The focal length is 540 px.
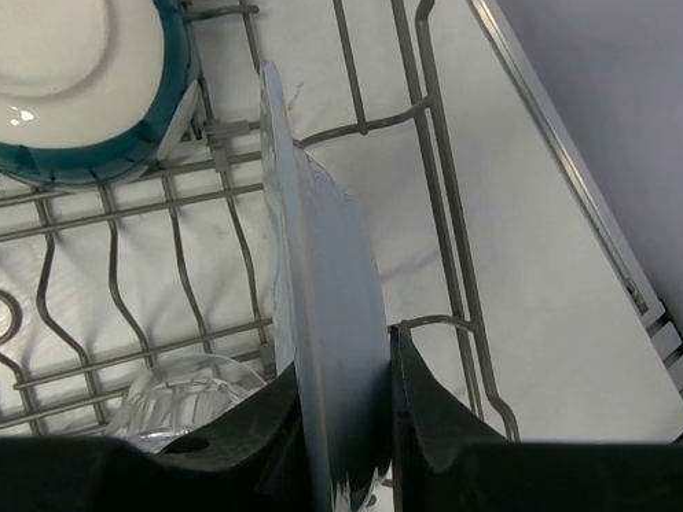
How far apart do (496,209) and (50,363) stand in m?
0.258

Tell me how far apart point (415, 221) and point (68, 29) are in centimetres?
19.0

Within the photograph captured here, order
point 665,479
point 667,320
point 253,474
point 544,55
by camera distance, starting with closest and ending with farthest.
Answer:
point 665,479
point 253,474
point 544,55
point 667,320

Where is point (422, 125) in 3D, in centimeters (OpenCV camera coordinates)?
(4.7, -7.5, 31.4)

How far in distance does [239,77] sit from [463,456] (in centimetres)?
28.3

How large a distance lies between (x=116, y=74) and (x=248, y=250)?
10.8cm

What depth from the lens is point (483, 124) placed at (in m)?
0.325

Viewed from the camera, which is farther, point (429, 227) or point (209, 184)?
point (429, 227)

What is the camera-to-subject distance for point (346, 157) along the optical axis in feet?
0.999

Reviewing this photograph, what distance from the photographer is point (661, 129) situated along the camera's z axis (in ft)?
1.010

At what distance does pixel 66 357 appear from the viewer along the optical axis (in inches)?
10.75

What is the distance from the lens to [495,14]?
333 mm

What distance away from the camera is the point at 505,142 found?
0.328 m

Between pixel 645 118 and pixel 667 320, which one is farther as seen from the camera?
pixel 667 320

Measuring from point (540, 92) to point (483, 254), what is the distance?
0.114 m

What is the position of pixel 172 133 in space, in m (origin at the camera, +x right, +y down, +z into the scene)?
(-0.076, -0.055, 0.250)

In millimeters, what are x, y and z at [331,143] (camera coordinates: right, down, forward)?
(-5, -62, 302)

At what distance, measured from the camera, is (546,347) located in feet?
1.106

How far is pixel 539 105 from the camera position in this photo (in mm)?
342

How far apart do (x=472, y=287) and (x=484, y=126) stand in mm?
98

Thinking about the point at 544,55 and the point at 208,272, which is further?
the point at 544,55

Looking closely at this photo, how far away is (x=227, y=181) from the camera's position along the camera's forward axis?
0.944 feet

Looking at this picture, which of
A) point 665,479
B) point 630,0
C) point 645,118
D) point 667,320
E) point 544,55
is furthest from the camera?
point 667,320
